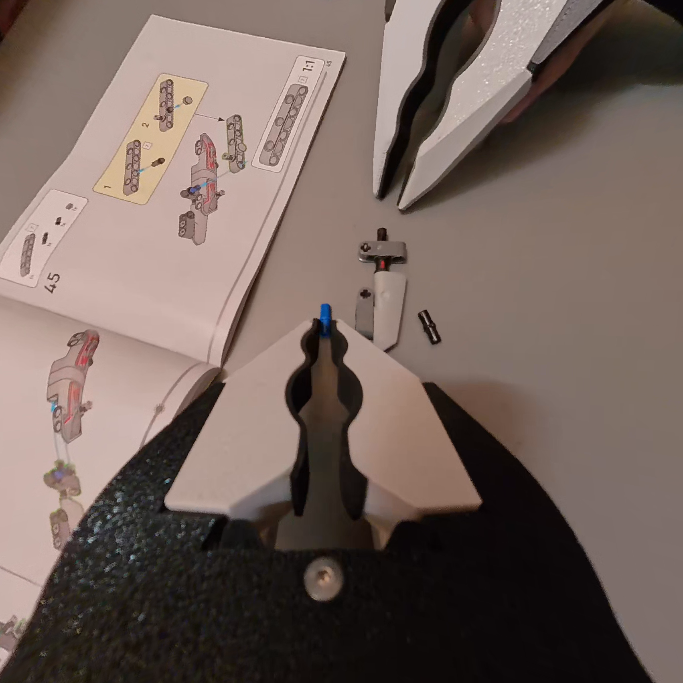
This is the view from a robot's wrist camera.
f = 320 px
How far is the spot at pixel [16, 633] from me, looking through this camera? Report lengths in inches.
I'd estimate 4.5 inches.

Depth to the spot at pixel [560, 17], please. Report lengths in inches.
About 4.7 inches from the camera.

Report the depth value at the spot at pixel [596, 465]. Report lengths in inches.
Its depth is about 5.5 inches.

Checking: how far is the spot at pixel [40, 454] from my camera right now? Report lengths in inches.
Somewhere near 4.7 inches.

Farther one, the spot at pixel [475, 280] or the spot at pixel [65, 465]?
I'd go with the spot at pixel [475, 280].

